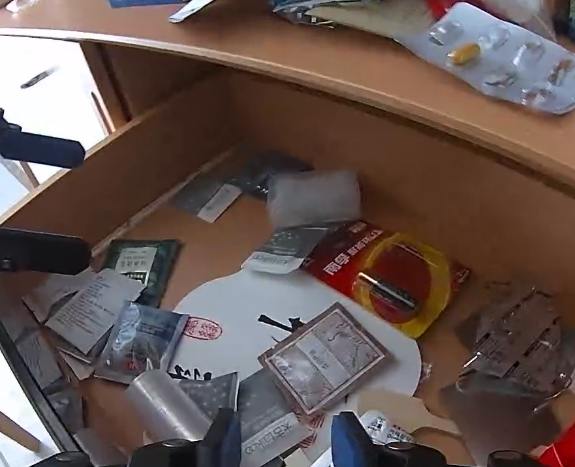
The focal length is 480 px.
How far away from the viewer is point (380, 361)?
325 mm

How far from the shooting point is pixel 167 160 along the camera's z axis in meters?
0.486

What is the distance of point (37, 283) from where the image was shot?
429 millimetres

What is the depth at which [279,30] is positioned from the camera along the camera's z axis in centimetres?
28.8

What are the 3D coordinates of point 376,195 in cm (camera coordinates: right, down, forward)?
(8.0, -3.5, 43.9)

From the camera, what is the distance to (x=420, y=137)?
14.10 inches

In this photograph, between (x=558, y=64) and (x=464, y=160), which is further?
(x=464, y=160)

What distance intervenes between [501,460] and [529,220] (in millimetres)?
279

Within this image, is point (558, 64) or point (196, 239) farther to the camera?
point (196, 239)

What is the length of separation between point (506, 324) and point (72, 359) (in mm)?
342

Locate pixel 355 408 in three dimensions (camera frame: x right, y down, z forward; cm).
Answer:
(4.5, 11.4, 30.2)

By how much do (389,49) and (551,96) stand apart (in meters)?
0.091

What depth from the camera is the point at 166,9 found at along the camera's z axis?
1.190ft

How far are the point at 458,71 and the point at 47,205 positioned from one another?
1.201 feet

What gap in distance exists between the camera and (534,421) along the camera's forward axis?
0.276 meters

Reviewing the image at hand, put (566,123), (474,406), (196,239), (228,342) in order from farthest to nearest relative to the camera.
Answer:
1. (196,239)
2. (228,342)
3. (474,406)
4. (566,123)

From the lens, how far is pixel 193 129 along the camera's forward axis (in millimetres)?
494

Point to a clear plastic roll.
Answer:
(196, 436)
